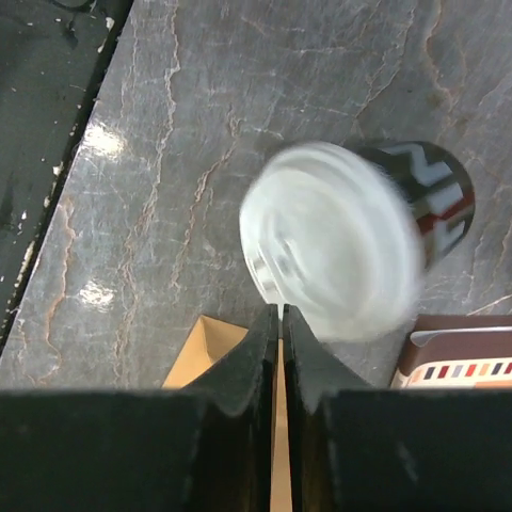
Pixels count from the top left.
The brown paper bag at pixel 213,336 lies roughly 12.6 centimetres from the fingertips.
